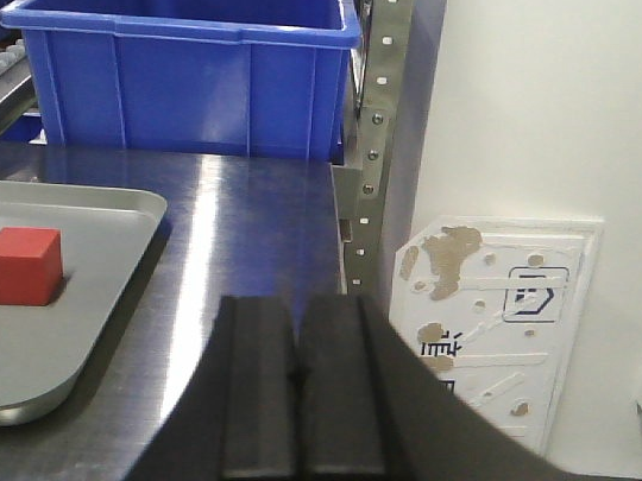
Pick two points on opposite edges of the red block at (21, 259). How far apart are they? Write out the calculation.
Real size ≈ 4.8 cm
Edge pixels: (21, 227), (21, 304)
Apparent size = 304 − 227 = 77 px
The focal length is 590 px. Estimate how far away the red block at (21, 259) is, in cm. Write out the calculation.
Depth = focal length × real size / apparent size = 590 × 4.8 / 77 = 36.8 cm
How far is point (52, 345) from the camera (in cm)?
32.7
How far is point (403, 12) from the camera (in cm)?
69.5
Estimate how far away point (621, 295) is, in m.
0.94
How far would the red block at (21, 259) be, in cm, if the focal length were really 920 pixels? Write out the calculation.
Depth = focal length × real size / apparent size = 920 × 4.8 / 77 = 57.4 cm
